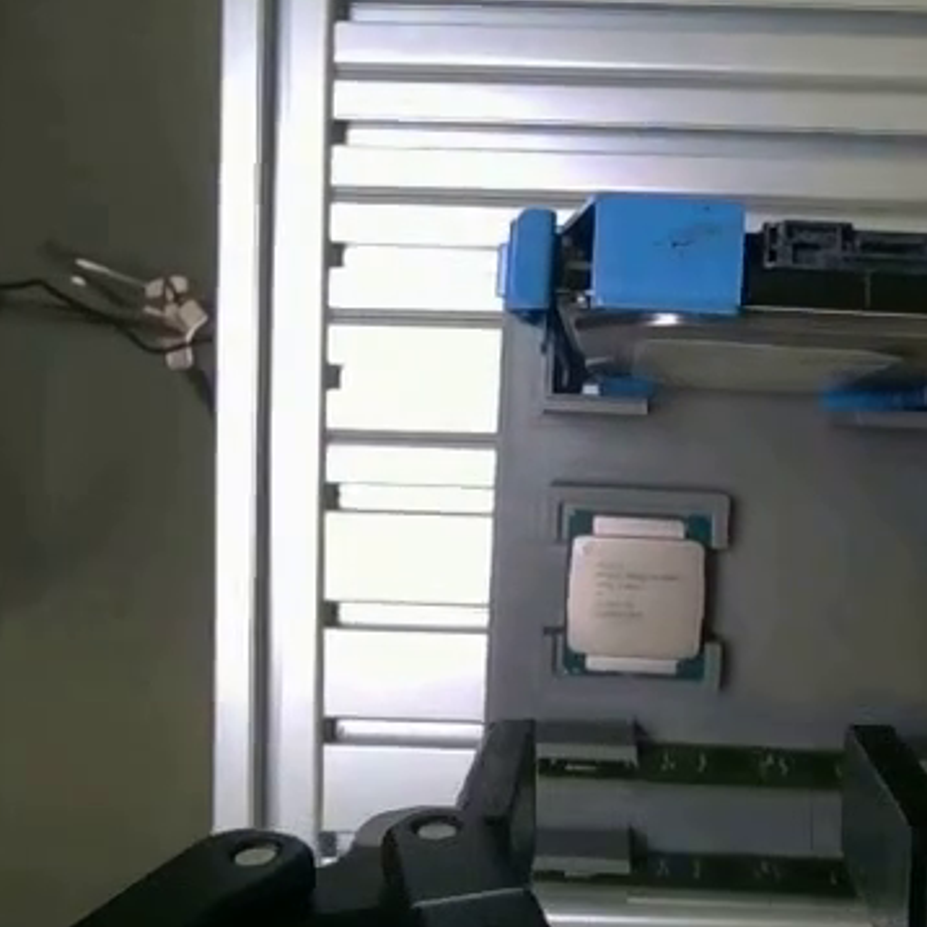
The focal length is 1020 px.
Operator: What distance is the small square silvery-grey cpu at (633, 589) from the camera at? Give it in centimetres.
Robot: 31.8 centimetres
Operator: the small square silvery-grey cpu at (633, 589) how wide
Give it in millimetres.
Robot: 42 millimetres
